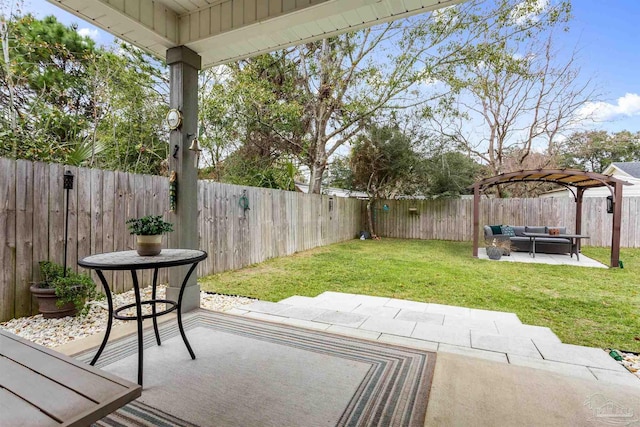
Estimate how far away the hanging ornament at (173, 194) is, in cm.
302.7
